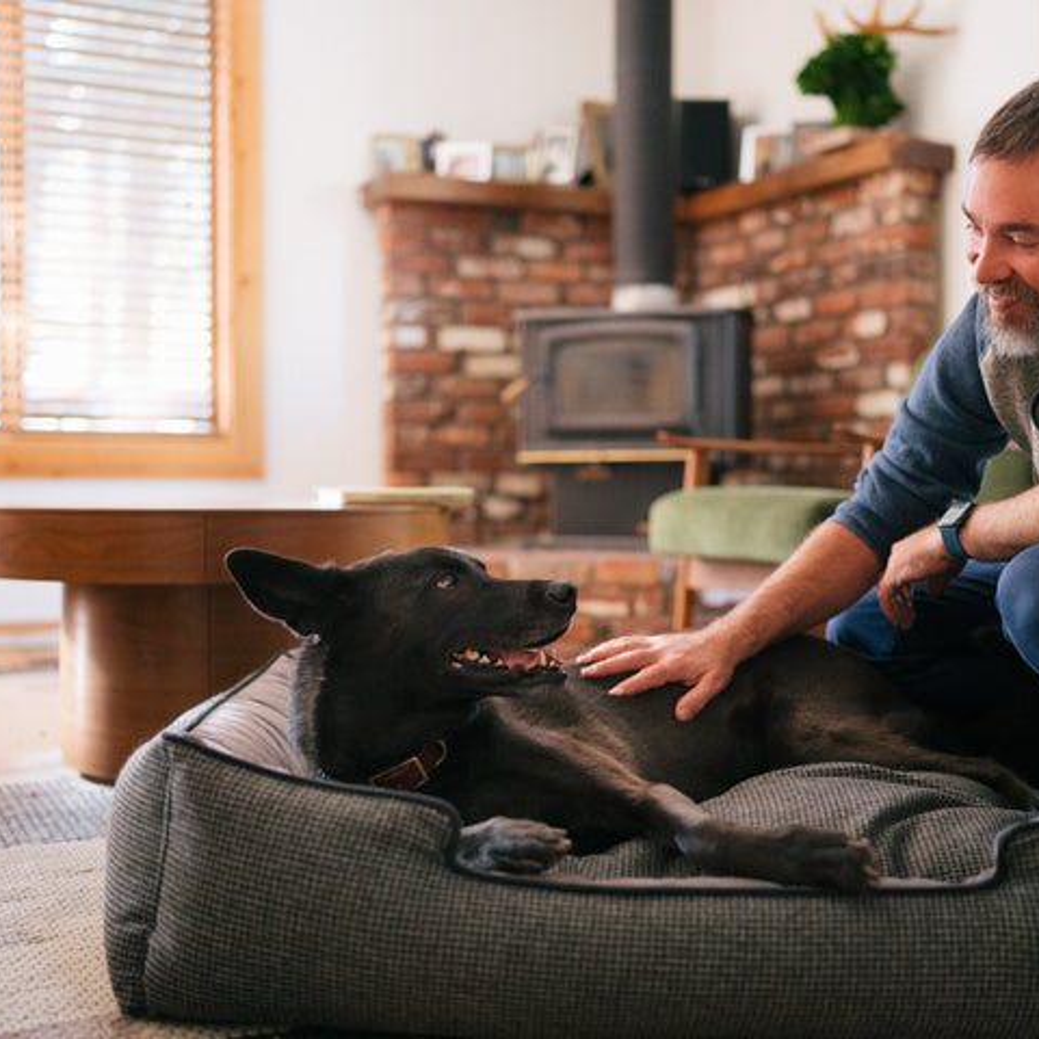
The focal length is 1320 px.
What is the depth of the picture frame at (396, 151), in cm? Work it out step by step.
Edges: (370, 153), (421, 153)
Actual size ≈ 22.4 cm
Size in the image = 421 - 370 = 51 px
Distance = focal length * actual size / size in the image = 1320 * 22.4 / 51 = 579.8 cm
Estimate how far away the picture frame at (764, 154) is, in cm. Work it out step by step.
Edges: (751, 125), (751, 182)
Actual size ≈ 23.8 cm
Size in the image = 182 - 125 = 57 px
Distance = focal length * actual size / size in the image = 1320 * 23.8 / 57 = 551.2 cm
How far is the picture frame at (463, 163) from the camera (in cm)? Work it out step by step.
Edges: (433, 158), (493, 162)
Actual size ≈ 25.9 cm
Size in the image = sqrt((493 - 433)^2 + (162 - 158)^2) = 60 px
Distance = focal length * actual size / size in the image = 1320 * 25.9 / 60 = 569.8 cm
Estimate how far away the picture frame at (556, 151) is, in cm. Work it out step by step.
Edges: (553, 126), (553, 184)
Actual size ≈ 25.9 cm
Size in the image = 184 - 126 = 58 px
Distance = focal length * actual size / size in the image = 1320 * 25.9 / 58 = 589.4 cm
